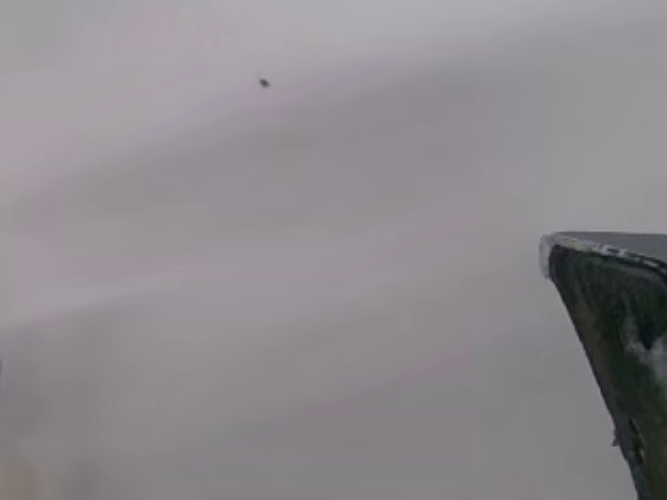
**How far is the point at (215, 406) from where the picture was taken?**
11.8 cm.

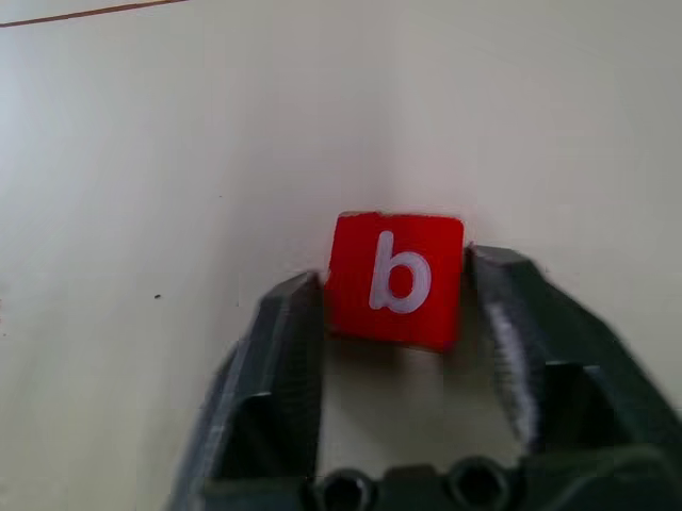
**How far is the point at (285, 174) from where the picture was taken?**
13.3 cm.

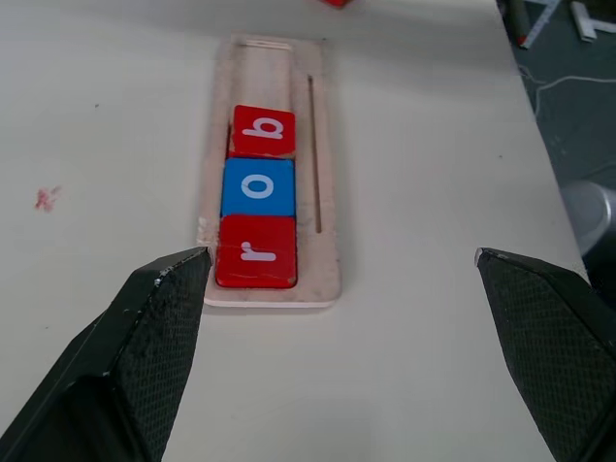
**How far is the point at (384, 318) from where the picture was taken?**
15.7 cm.

